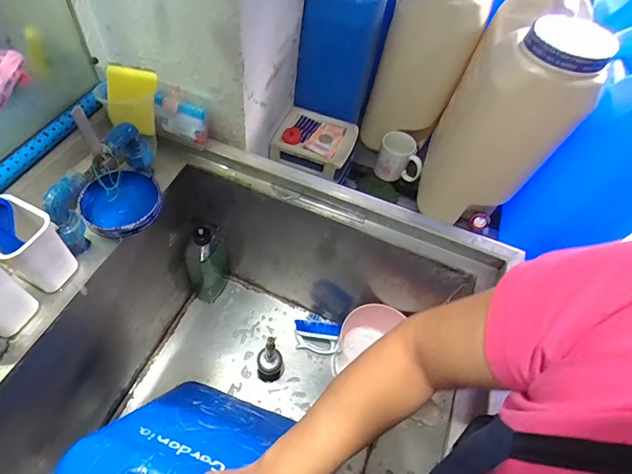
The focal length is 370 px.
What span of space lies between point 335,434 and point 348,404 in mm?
30

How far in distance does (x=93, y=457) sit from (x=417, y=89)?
3.893 ft

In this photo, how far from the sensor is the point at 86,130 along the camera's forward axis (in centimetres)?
42.7

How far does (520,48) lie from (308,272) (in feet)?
2.140

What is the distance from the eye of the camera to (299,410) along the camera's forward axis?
2.649 ft

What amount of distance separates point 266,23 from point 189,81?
0.152 m

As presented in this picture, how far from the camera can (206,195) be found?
681 mm

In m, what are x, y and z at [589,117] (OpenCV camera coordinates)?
(0.457, -0.203, 0.682)

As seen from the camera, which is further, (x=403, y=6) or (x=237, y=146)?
(x=403, y=6)

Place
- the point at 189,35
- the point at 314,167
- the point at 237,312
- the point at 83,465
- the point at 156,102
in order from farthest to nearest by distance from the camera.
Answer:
the point at 237,312, the point at 314,167, the point at 156,102, the point at 189,35, the point at 83,465

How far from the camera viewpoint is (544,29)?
0.638 metres

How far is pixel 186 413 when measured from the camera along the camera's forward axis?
21.45 inches

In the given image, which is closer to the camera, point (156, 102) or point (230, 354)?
point (156, 102)

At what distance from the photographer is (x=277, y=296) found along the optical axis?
96.3 centimetres

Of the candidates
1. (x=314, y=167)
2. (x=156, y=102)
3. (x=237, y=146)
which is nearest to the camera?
(x=156, y=102)

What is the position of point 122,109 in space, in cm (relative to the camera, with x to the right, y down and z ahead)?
(-30.4, -20.0, 54.8)

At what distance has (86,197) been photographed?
535 mm

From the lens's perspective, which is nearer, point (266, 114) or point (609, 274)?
point (609, 274)

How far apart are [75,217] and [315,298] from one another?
610mm

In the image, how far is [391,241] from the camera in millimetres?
610

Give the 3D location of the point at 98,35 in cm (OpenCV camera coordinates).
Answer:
(-35.4, -32.8, 56.5)

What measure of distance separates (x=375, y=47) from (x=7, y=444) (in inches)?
44.84

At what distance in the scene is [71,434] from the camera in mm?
756
